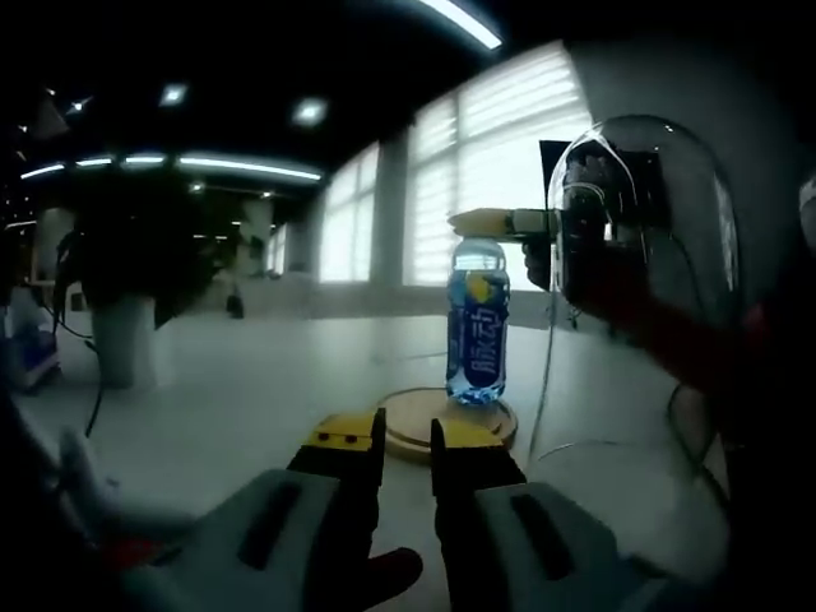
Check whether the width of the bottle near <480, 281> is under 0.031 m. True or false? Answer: False
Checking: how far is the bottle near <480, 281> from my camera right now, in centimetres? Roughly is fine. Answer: 27 cm
